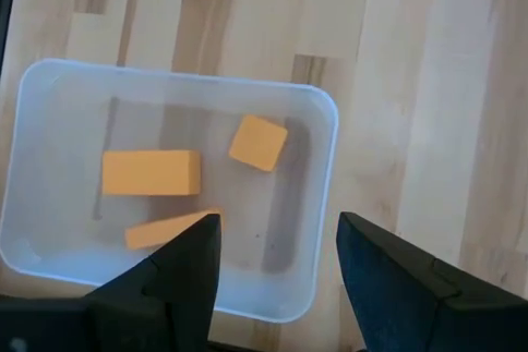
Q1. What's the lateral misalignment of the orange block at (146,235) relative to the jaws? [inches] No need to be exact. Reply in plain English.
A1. Roughly 3 in to the left for the orange block at (146,235).

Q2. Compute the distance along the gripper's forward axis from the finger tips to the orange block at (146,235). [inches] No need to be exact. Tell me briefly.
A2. 4 in along the approach axis.

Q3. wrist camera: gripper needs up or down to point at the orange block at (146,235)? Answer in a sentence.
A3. It's down.

